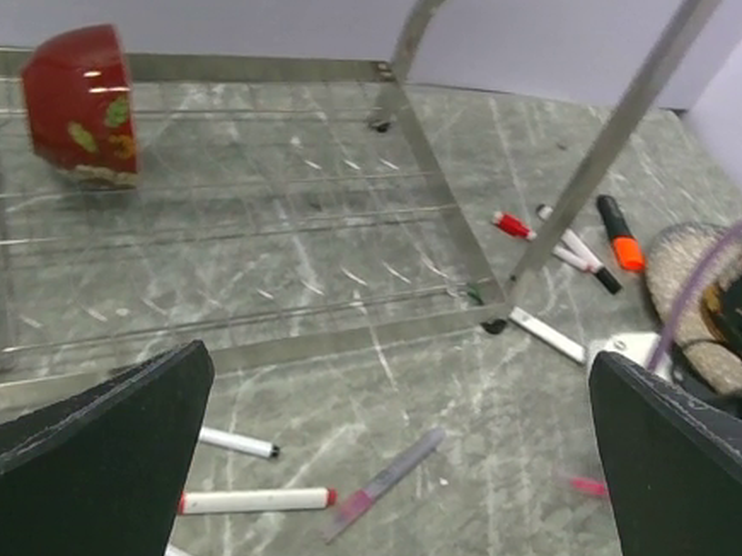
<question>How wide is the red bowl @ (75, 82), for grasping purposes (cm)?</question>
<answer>7 cm</answer>
